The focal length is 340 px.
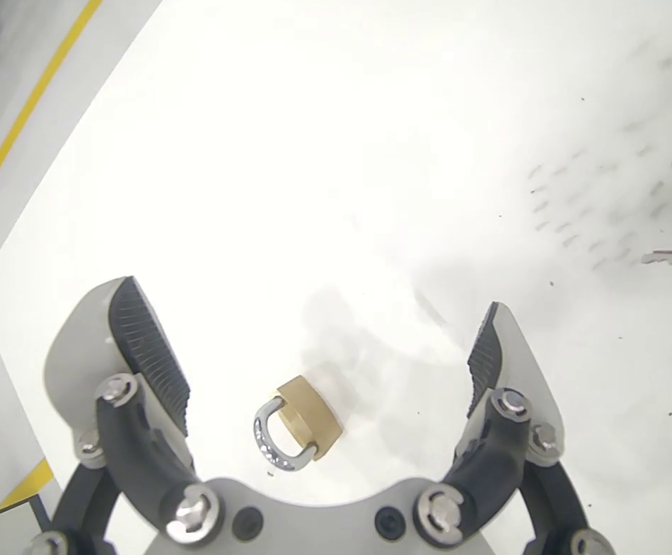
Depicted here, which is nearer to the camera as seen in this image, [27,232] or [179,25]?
[179,25]

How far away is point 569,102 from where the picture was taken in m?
0.171

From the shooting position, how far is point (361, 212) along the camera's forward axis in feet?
0.678

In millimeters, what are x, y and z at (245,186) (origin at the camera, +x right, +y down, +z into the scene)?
(-63, -63, 235)

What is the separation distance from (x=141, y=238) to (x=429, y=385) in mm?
242

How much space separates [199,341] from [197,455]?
0.088 metres

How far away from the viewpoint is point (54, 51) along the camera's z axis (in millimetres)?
1481

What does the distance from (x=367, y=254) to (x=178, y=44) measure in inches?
8.85

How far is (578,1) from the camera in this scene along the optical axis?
16.9 centimetres

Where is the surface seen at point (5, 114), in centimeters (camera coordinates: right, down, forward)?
(-170.8, -84.7, 162.0)

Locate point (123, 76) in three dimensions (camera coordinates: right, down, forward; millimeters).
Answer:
(-179, -170, 278)

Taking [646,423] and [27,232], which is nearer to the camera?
[646,423]

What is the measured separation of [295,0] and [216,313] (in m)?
0.219

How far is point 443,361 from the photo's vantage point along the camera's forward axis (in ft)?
0.625

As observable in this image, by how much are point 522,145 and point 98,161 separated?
0.323 metres

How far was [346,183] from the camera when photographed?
0.688 feet

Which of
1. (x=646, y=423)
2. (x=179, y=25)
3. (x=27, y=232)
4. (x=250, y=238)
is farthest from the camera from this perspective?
(x=27, y=232)

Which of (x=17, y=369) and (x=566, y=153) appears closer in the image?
(x=566, y=153)

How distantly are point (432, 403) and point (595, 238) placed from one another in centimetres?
12.0

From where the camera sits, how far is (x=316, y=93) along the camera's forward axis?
21.8cm

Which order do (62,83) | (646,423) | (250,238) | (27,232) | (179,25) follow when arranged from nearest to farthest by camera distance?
(646,423) → (250,238) → (179,25) → (27,232) → (62,83)

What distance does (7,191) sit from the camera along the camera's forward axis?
159.1cm

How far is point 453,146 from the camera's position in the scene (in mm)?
189
